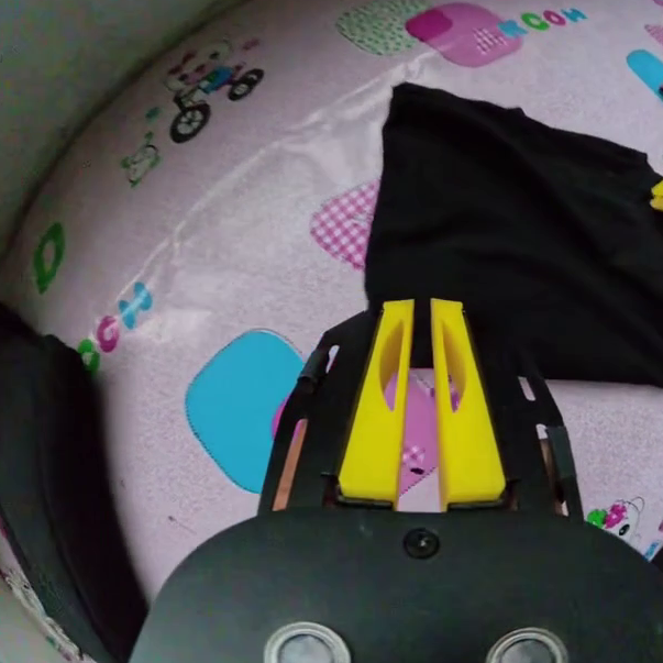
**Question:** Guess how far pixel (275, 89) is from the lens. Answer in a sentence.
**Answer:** The depth of pixel (275, 89) is 261 mm.

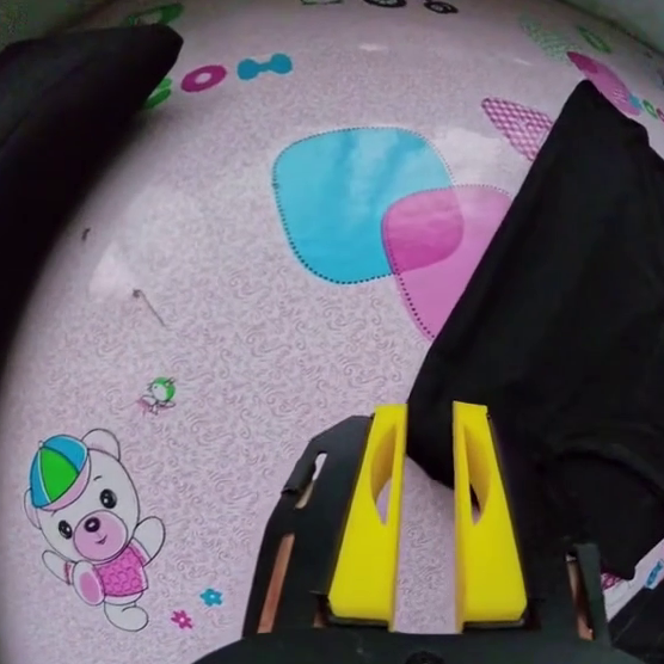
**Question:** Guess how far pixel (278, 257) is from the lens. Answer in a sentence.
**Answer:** The depth of pixel (278, 257) is 212 mm.

